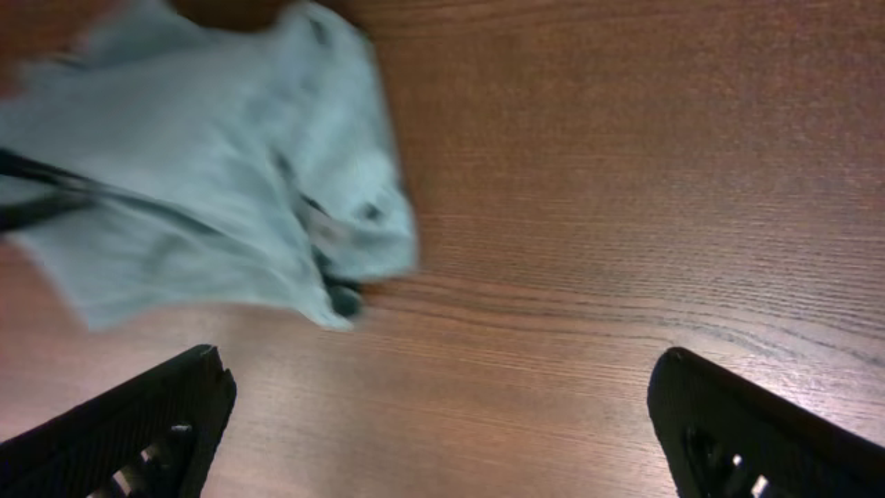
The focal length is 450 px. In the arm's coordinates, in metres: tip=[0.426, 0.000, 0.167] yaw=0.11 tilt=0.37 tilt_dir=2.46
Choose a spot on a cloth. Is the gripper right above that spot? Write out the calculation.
Cloth: pixel (259, 154)
Where the gripper would land: (519, 258)
Gap right in the picture ≈ -0.144 m
Gap up in the picture ≈ 0.060 m
Picture right, in the arm's axes = (cos(yaw), sin(yaw)) = (cos(0.11), sin(0.11)) = (0.994, 0.110)
Picture up, in the arm's axes = (-sin(yaw), cos(yaw)) = (-0.110, 0.994)
Move = gap right × picture right + gap up × picture up = -0.144 × (0.994, 0.110) + 0.060 × (-0.110, 0.994) = (-0.150, 0.044) m
Target = tip + move = (0.426, 0.000) + (-0.150, 0.044) = (0.276, 0.044) m
Length of the move = √((-0.150)² + 0.044²) = 0.156 m
Lined up (within 0.02 m)? 0.156 ≥ 0.02, so no
